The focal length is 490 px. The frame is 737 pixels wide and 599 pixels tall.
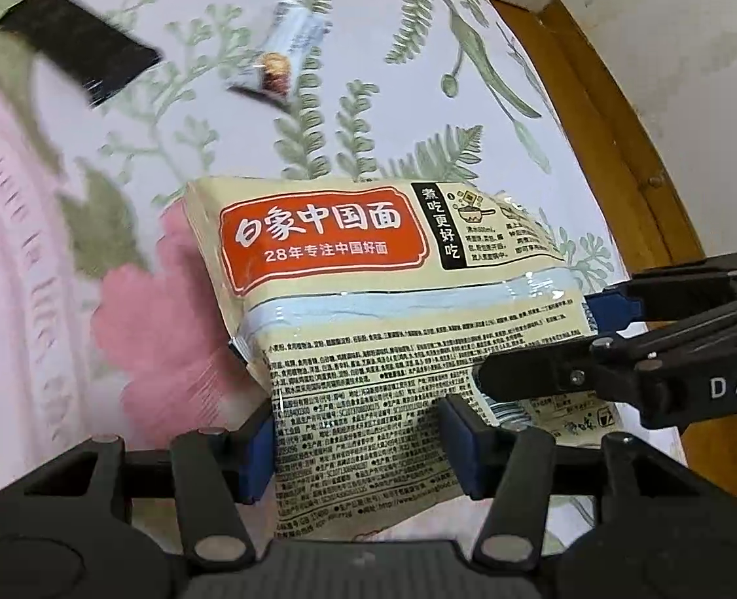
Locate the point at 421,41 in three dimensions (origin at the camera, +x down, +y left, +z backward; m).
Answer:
(-0.233, -0.049, -0.399)

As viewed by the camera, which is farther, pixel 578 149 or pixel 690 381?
pixel 578 149

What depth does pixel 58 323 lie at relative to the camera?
214 mm

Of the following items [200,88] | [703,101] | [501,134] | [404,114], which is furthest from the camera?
[703,101]

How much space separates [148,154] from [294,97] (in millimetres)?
111

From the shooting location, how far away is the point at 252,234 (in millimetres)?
162

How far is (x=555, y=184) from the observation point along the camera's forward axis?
0.402 metres

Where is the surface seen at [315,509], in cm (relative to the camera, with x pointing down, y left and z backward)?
(6.3, 1.6, -13.6)

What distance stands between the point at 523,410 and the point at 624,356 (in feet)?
0.154

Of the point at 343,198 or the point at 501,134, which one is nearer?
the point at 343,198

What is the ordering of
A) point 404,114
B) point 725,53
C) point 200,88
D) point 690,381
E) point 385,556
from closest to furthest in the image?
point 385,556, point 690,381, point 200,88, point 404,114, point 725,53

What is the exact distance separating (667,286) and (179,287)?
24.2 cm

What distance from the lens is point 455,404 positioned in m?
0.142

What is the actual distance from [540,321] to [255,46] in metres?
0.282

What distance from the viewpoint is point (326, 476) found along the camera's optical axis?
0.456 ft

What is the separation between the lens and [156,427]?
216mm

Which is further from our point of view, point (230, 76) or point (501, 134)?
point (501, 134)

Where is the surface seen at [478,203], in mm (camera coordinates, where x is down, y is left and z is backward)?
(-42, -48, -208)

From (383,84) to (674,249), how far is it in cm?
137.0

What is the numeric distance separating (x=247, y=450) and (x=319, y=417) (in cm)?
3.7

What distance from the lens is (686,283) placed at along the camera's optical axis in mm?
188

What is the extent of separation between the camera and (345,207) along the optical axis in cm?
17.7

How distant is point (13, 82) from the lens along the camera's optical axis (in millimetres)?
238
